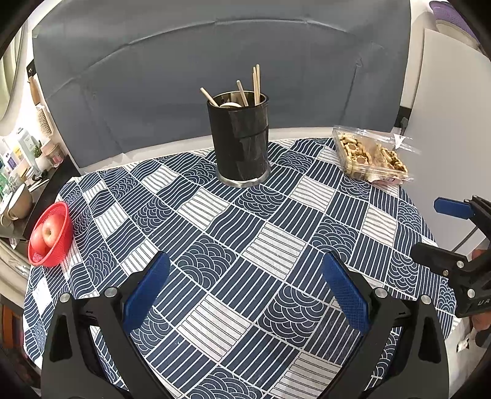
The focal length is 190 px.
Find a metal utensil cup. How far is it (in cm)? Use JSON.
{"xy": [239, 130], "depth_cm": 28.4}
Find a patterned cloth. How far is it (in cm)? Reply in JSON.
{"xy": [246, 317], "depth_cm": 21.1}
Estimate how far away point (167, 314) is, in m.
0.212
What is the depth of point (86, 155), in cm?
46.1
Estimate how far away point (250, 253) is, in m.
0.275
